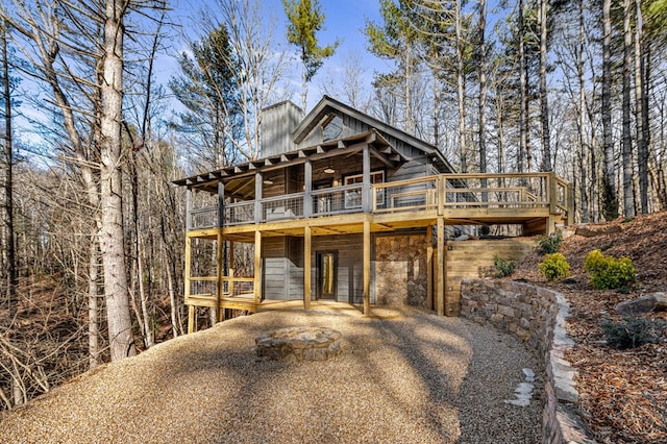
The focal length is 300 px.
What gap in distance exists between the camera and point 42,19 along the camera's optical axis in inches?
294

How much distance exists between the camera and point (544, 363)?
4.32 meters

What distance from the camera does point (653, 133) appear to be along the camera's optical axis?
1900cm

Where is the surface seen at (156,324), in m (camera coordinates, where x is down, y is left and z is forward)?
(4.82, 8.29, 14.14)

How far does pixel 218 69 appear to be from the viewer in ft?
55.2

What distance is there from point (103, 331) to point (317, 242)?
769 cm

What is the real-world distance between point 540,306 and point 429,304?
156 inches

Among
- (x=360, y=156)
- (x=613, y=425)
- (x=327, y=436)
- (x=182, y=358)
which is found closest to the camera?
(x=613, y=425)

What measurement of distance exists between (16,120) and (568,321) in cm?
1596

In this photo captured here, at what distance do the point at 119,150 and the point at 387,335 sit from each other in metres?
6.39

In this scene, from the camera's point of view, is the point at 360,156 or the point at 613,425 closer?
the point at 613,425

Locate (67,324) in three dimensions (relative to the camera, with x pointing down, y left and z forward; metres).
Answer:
(4.11, 10.66, 12.06)

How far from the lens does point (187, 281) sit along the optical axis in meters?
11.9

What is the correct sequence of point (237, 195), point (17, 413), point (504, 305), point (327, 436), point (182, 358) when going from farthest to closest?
point (237, 195)
point (504, 305)
point (182, 358)
point (17, 413)
point (327, 436)

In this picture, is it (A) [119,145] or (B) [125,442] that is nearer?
(B) [125,442]

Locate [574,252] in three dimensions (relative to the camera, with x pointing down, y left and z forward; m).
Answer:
(0.76, -5.99, 7.47)

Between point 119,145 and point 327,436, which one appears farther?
point 119,145

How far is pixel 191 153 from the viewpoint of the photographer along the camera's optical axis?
1900cm

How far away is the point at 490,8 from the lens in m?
14.8

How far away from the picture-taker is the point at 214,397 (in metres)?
3.84

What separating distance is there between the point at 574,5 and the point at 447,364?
21.2 meters

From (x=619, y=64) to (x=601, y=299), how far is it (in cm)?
1862

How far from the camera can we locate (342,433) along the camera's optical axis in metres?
3.09
